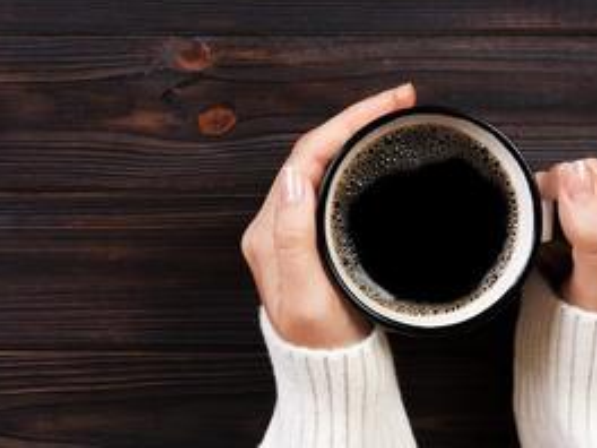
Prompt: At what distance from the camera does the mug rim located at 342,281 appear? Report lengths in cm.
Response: That's 70.4 cm.

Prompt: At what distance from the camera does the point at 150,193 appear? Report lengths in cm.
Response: That's 80.7 cm.

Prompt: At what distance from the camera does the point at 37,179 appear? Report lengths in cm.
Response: That's 80.7 cm.

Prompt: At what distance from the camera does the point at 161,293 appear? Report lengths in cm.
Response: That's 81.1 cm.

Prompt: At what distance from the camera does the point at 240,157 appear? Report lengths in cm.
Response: That's 80.4 cm.

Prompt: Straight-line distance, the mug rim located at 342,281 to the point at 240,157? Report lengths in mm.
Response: About 120 mm.

